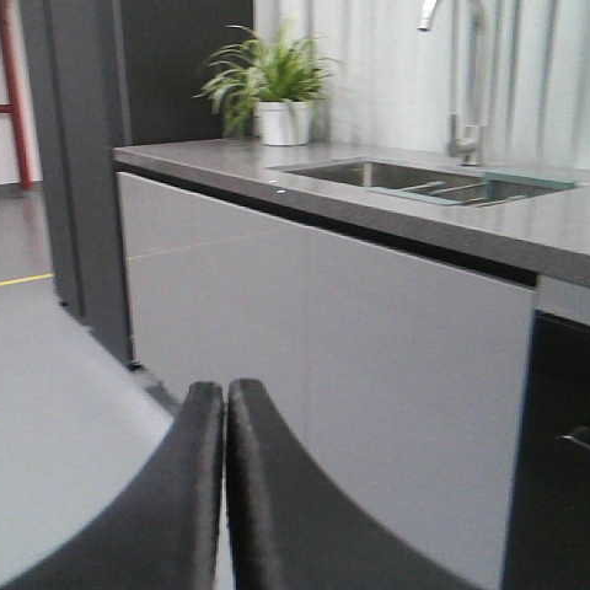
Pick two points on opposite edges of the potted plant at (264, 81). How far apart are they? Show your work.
Actual span ≈ 39.6 cm
Edges: (214, 71), (323, 93)
Span in pixels = √((323 − 214)² + (93 − 71)²) = 111 px
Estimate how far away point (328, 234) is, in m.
1.130
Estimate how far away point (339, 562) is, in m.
0.062
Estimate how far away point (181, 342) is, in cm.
177.3
